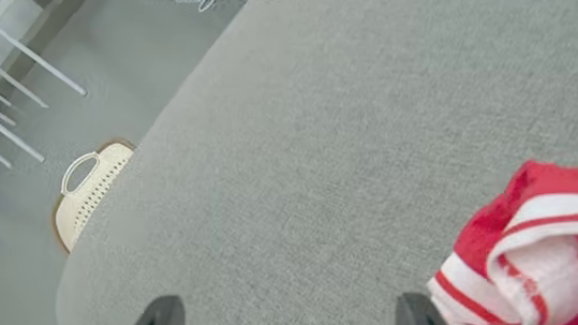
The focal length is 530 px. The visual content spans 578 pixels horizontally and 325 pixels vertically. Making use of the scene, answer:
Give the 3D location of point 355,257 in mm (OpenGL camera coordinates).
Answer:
(31, -45, -244)

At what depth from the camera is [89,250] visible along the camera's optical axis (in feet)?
1.404

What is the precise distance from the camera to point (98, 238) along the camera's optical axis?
43.1 centimetres

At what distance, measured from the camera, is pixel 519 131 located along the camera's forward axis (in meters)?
0.232

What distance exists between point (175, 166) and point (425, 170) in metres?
0.226

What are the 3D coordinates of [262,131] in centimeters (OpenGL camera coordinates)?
(-1.9, 2.1, -36.7)

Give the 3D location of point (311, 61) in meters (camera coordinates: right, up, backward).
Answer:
(0.016, 0.071, -0.388)

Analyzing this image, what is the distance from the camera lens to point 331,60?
372 mm

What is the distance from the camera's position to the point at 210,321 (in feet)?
0.943

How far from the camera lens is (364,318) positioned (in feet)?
0.728

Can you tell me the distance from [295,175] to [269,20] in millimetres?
221

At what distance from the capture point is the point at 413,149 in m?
0.263

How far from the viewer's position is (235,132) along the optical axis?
1.283 ft

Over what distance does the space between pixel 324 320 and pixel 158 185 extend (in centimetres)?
22.4

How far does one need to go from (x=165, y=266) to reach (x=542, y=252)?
0.845ft

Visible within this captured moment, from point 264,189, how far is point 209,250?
0.167 feet

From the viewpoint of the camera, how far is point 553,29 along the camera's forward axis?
263mm

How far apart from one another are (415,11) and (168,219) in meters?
0.217
